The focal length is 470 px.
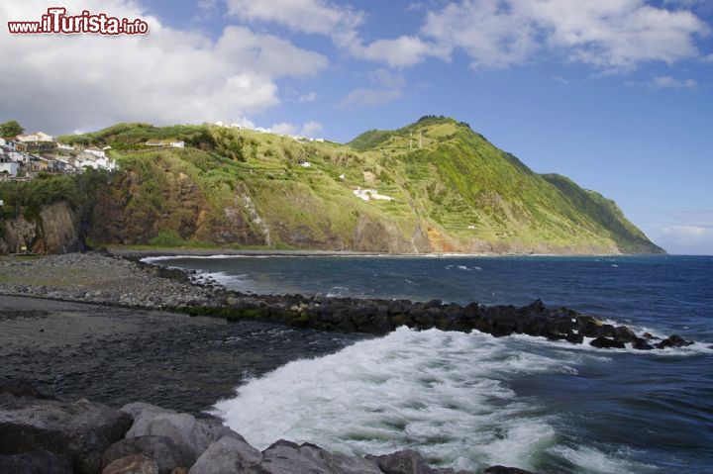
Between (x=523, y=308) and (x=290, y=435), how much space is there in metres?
22.0

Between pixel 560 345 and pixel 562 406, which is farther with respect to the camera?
pixel 560 345

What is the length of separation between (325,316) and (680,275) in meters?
76.4

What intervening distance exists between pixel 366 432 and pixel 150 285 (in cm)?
2688

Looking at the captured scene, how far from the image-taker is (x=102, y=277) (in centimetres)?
3553

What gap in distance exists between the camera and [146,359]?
48.5 ft

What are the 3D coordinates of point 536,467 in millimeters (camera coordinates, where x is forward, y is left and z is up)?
(8648, -3275, -4204)

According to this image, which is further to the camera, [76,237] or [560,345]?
[76,237]

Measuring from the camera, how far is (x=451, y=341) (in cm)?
2053

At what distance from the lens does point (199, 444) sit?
6.70 meters

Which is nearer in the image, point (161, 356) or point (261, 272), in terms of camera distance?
point (161, 356)

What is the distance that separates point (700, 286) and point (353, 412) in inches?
2385

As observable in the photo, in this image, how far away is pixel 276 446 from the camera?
6.74 meters

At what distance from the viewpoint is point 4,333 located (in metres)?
16.8

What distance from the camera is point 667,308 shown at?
35312 mm

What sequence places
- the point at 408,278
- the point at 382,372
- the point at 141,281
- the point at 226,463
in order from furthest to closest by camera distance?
the point at 408,278
the point at 141,281
the point at 382,372
the point at 226,463

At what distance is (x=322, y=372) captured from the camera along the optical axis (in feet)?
47.3

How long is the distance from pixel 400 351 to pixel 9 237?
170 feet

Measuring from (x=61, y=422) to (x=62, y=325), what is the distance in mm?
14694

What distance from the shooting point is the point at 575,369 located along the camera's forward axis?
16.4 m

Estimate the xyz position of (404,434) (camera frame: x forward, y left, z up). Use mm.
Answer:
(9906, -1002, -4134)

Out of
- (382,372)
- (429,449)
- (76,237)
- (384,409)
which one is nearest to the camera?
(429,449)

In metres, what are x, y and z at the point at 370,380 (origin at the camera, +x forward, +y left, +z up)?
(13.86, -0.42, -4.19)
